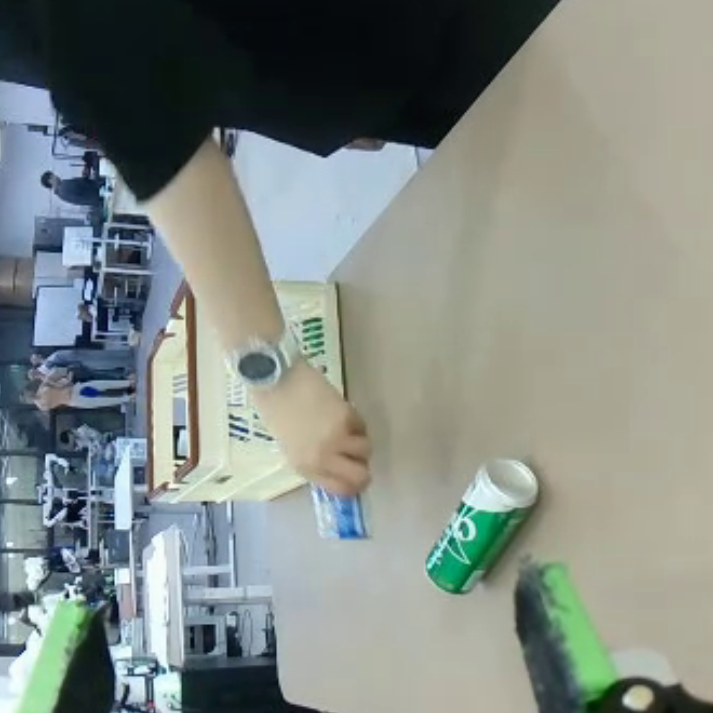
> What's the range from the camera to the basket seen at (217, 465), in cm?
92.6
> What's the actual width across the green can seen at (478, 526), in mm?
51
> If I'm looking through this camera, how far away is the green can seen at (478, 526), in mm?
609
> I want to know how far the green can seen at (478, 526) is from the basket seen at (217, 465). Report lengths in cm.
40.5
